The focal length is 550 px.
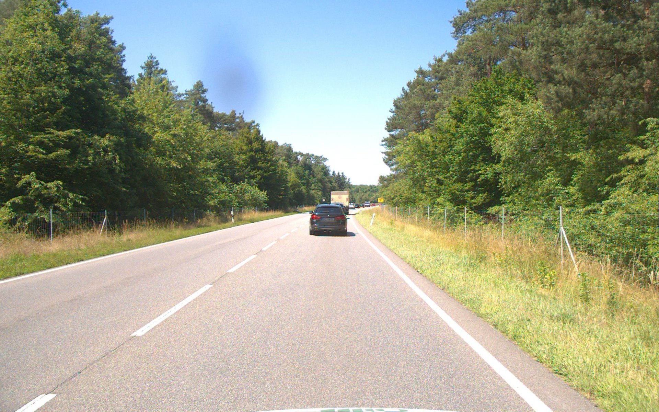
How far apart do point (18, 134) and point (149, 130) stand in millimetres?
13360

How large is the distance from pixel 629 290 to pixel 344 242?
1438 centimetres

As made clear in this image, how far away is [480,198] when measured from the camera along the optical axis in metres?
36.5

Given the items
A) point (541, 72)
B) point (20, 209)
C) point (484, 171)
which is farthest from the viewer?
point (484, 171)

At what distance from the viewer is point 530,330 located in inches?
256

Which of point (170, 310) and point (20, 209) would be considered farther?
point (20, 209)

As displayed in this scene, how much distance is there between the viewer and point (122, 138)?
31668mm

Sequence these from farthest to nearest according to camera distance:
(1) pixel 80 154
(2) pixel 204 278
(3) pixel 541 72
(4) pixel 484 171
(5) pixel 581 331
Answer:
(4) pixel 484 171, (1) pixel 80 154, (3) pixel 541 72, (2) pixel 204 278, (5) pixel 581 331

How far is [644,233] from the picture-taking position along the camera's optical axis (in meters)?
12.3

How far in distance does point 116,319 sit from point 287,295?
2.93 m

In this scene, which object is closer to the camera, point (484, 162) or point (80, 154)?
point (80, 154)

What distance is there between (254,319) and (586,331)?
162 inches

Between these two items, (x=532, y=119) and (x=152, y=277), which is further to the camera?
(x=532, y=119)

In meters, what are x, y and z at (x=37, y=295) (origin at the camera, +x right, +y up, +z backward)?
(-4.83, -1.44, -9.01)

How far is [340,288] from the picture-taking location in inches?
402

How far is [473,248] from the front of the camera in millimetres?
16372

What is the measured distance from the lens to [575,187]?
69.7 ft

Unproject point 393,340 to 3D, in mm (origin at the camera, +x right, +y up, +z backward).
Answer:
(671, -1507, -6370)

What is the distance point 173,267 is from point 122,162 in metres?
20.2

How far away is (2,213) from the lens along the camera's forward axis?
2075cm

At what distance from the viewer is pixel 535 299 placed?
316 inches

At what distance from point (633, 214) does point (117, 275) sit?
12.2 metres

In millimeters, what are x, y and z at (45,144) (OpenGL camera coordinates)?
(-13104, 2505, -25120)
